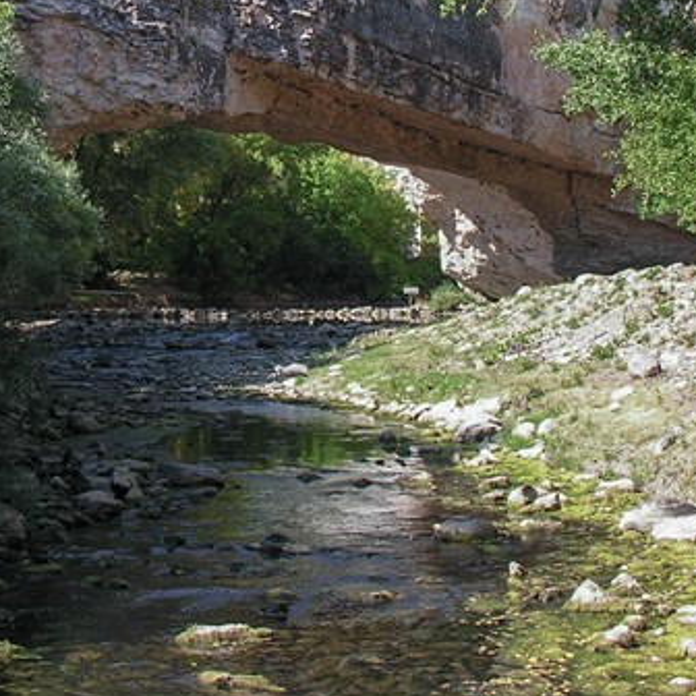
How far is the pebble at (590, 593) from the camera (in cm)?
908.2
